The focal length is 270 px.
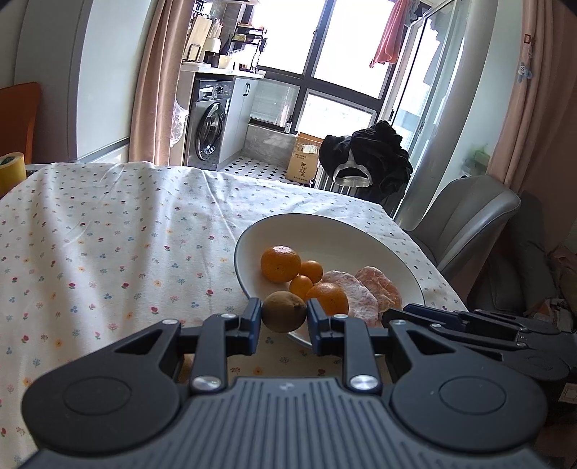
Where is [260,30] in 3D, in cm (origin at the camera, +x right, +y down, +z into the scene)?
(-24.8, -209.3, 204.7)

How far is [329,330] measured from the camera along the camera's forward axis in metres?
0.11

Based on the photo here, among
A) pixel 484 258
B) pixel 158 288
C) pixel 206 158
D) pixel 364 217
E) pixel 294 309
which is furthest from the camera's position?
pixel 206 158

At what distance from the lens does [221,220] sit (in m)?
0.35

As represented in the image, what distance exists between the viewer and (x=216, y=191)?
41.6 cm

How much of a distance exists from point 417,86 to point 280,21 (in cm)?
155.3

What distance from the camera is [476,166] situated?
3.386 ft

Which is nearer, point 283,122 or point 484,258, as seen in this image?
point 484,258

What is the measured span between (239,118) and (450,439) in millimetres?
2566

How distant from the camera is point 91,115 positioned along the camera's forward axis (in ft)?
2.24

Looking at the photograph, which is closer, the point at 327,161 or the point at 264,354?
the point at 264,354

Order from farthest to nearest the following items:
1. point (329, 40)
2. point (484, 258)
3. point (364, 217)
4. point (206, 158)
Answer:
point (329, 40) → point (206, 158) → point (484, 258) → point (364, 217)

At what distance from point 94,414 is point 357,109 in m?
2.88

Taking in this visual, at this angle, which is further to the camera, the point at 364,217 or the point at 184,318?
the point at 364,217

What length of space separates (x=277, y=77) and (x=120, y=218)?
8.693 ft

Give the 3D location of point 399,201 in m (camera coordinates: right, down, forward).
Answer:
(0.571, -0.200, 1.252)

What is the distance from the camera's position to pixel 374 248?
33.1cm

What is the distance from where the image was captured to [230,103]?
74.78 inches

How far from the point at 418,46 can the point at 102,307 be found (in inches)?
94.29

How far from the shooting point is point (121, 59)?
0.69 meters

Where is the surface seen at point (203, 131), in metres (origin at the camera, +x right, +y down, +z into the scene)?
(-0.549, -0.734, 1.641)

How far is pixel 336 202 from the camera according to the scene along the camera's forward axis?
50.4 centimetres

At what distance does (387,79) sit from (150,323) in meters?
2.77
